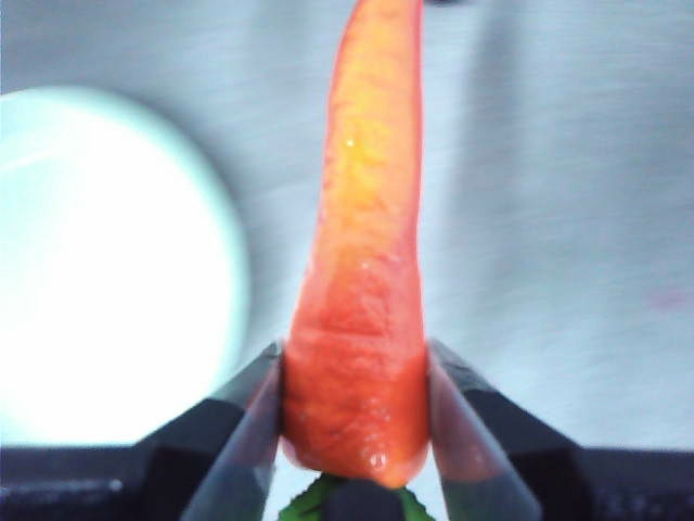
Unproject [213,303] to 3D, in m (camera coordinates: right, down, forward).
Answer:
(-0.070, 0.022, 0.239)

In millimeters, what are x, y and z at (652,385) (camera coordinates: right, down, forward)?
(134, 57, 221)

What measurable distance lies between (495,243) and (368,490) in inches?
6.85

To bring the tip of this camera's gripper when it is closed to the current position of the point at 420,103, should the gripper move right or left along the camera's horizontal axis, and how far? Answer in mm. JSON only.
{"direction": "right", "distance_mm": 19}

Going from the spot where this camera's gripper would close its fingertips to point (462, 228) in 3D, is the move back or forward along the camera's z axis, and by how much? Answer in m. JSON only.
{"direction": "forward", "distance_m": 0.102}

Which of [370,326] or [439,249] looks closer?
[370,326]

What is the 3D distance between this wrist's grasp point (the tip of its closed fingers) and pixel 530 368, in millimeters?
128

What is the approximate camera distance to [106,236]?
25.8 centimetres

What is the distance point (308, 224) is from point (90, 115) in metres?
0.12

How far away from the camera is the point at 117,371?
0.837 ft

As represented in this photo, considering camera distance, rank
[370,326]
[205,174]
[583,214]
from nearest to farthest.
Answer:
[370,326] < [583,214] < [205,174]

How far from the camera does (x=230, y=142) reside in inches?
9.99

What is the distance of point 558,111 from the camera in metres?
0.23

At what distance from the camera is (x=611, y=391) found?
224mm

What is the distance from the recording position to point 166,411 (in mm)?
248

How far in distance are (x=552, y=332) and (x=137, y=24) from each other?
0.868ft

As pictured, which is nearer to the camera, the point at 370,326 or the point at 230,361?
the point at 370,326

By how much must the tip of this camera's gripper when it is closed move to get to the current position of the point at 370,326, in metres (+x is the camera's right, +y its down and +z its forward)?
(0.004, -0.010, -0.019)

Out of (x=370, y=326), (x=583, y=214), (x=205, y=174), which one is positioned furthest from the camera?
(x=205, y=174)

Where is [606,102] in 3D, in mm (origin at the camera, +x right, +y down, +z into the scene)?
(117, -73, 229)

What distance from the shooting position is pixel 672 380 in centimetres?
22.0

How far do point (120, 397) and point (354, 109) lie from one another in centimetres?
20.3

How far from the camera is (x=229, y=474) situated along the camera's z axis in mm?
81

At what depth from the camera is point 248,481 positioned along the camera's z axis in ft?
0.30

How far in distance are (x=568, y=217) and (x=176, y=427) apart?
20.0 cm

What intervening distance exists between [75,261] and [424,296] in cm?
18.4
